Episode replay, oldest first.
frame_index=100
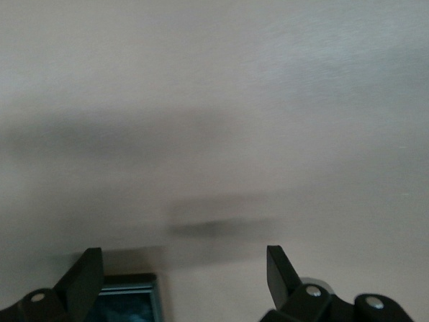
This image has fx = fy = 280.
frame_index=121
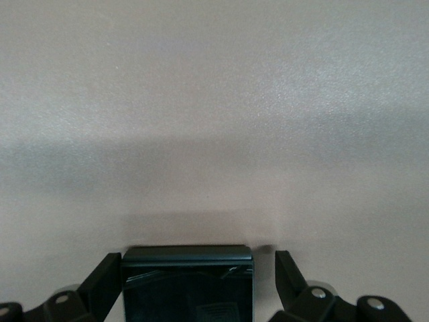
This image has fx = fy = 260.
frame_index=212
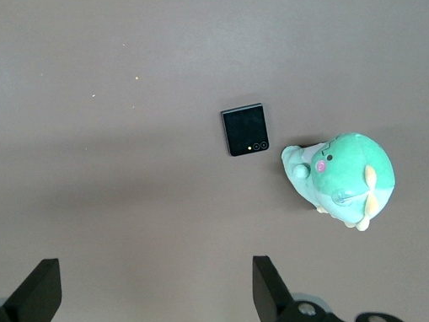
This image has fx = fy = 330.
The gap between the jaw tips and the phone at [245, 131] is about 437 mm.
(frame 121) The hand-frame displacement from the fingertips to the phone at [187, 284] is 5 mm left, 3 mm down and 26 mm back.
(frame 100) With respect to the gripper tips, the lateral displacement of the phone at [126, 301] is 44 mm left.
